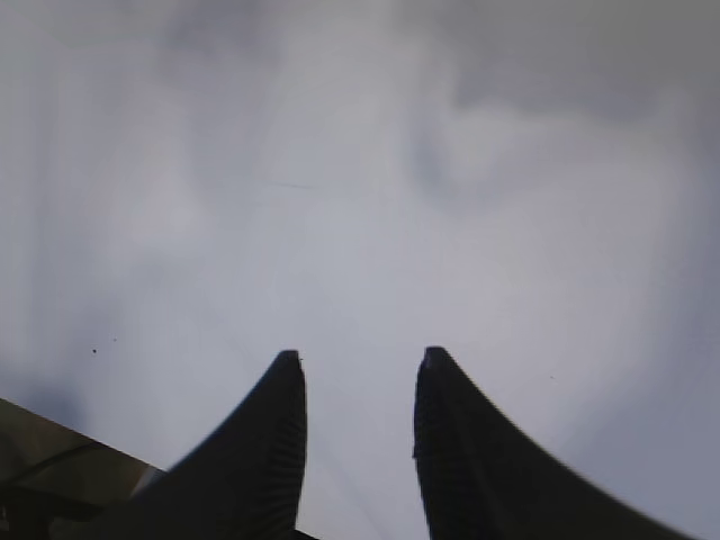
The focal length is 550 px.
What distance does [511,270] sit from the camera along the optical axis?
265 millimetres

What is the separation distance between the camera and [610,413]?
0.266m

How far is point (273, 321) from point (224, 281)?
0.037m

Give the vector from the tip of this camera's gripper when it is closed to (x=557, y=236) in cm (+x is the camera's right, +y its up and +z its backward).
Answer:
(9.1, 3.1, -13.4)

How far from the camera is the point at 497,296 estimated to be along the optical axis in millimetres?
270

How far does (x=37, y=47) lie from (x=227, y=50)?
127 mm

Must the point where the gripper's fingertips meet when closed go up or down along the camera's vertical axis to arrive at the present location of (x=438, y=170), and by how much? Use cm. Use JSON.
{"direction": "up", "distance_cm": 6.3}

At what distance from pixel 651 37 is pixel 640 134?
0.038 m

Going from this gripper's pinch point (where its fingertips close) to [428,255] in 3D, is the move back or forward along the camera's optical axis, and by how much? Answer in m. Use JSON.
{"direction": "forward", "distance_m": 0.156}

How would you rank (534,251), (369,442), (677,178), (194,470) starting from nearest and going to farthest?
(194,470) → (677,178) → (534,251) → (369,442)

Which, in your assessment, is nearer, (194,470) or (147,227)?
(194,470)

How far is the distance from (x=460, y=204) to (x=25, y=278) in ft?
0.962

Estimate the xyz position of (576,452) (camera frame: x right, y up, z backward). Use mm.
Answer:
(106, -101, -276)

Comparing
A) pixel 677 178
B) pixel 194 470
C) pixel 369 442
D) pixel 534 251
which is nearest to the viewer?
pixel 194 470

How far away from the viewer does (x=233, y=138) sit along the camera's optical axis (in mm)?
297

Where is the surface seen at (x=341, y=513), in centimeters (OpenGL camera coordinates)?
(-1.2, -15.8, -33.1)

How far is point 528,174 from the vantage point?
9.95 inches

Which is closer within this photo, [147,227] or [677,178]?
[677,178]

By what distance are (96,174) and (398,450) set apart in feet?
0.783

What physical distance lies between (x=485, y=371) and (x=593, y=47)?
0.520ft

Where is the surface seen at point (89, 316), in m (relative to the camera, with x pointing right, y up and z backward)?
(-0.176, -0.044, -0.359)

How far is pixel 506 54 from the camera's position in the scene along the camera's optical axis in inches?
9.62

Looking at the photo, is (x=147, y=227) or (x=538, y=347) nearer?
(x=538, y=347)

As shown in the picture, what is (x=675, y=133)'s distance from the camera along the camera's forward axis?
231 millimetres

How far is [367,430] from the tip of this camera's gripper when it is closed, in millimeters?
206

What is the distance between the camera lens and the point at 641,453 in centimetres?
26.6

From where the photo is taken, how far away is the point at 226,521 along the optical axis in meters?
0.062
